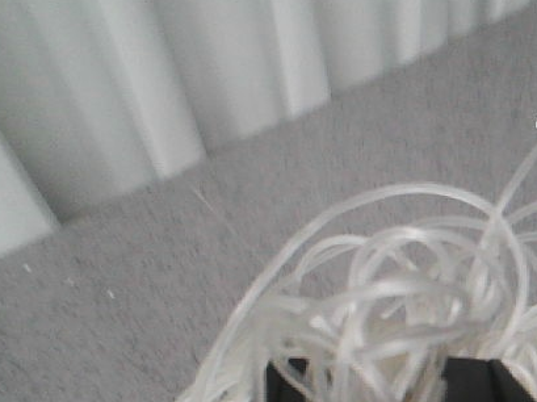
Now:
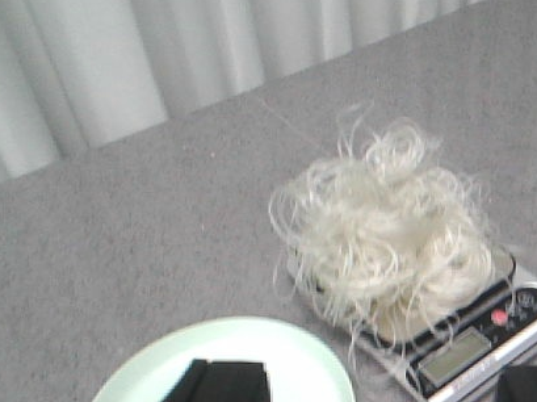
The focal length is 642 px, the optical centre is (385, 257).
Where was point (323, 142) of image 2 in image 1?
[282, 264]
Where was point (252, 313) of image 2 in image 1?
out of view
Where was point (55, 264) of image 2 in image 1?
out of view
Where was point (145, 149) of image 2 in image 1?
[12, 285]
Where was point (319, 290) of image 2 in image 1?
out of view
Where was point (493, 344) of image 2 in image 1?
out of view
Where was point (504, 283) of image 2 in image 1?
out of view
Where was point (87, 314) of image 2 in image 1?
out of view
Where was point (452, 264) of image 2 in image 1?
out of view
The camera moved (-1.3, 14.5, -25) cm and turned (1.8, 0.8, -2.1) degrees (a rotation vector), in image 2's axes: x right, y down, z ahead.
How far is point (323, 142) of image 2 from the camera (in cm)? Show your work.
In image 1: (282, 264)
Lens distortion: small
With the camera's turn undone = (282, 264) rotated by (-1.8, -0.8, 2.1) degrees = (272, 280)
Disparity in y = 280 − 142 = 138 px
Pixels from centre = 280 − 257 = 23 px
Depth = (focal length × move down − pixels from centre × move ahead) ÷ disparity = (642 × 14.5 − 23 × (-25)) ÷ 138 = (9309 − (-575)) ÷ 138 = 9884 ÷ 138 = 71.6 cm
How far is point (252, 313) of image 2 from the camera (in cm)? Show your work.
In image 1: out of view, so can't triangulate
Depth by eye ≈ 52.8 cm
